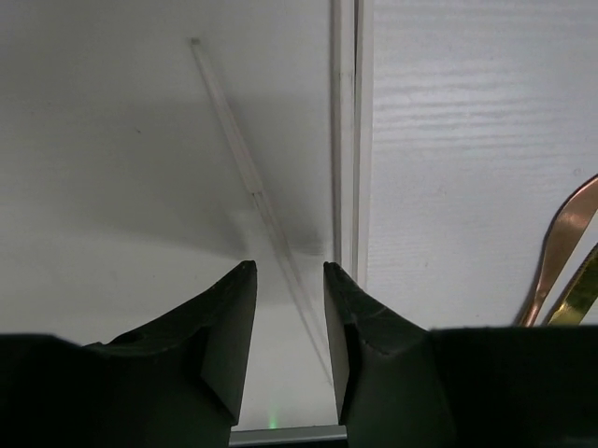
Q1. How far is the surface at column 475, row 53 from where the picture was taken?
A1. approx. 100 millimeters

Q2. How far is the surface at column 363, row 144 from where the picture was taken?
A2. approx. 119 millimeters

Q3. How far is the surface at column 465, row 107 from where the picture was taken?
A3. approx. 112 millimeters

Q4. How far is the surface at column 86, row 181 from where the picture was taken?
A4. approx. 123 millimeters

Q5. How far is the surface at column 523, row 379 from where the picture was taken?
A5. approx. 31 millimeters

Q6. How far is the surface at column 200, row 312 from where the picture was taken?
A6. approx. 91 millimeters

